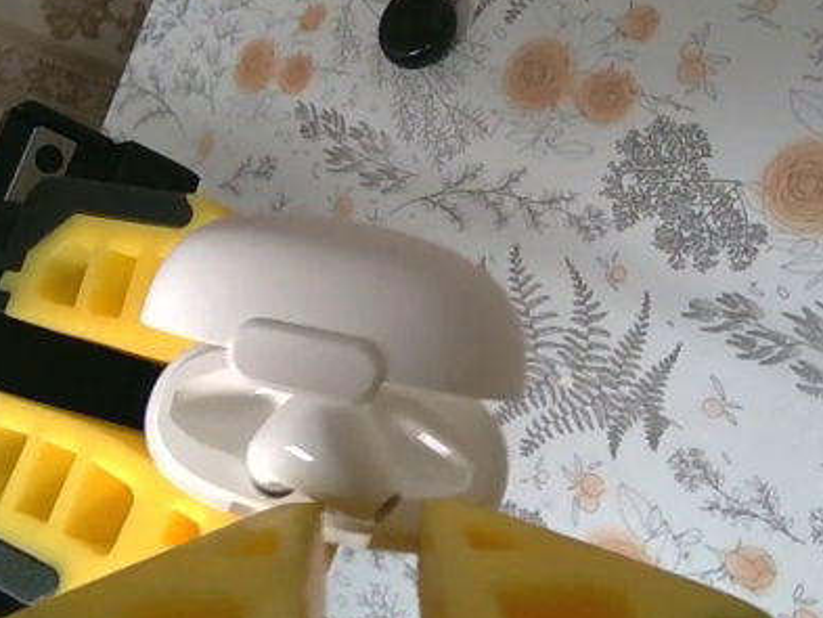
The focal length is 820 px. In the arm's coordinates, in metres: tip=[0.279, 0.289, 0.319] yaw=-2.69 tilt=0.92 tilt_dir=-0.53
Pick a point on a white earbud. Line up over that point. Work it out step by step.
White earbud: at (315, 445)
Going straight down, the gripper lands at: (372, 537)
Error right in the picture ≈ -0.003 m
Error up in the picture ≈ 0.010 m
Picture right, in the arm's axes = (cos(yaw), sin(yaw)) = (cos(-2.69), sin(-2.69)) = (-0.900, -0.436)
Picture up, in the arm's axes = (-sin(yaw), cos(yaw)) = (0.436, -0.900)
Move = error right * picture right + error up * picture up = -0.003 * (-0.900, -0.436) + 0.010 * (0.436, -0.900) = (0.007, -0.008) m
New position = tip + move = (0.279, 0.289) + (0.007, -0.008) = (0.286, 0.281) m
Distance to move = sqrt(0.007^2 + (-0.008)^2) = 0.011 m
Lined up already (within 0.02 m)? 0.011 < 0.02, so yes
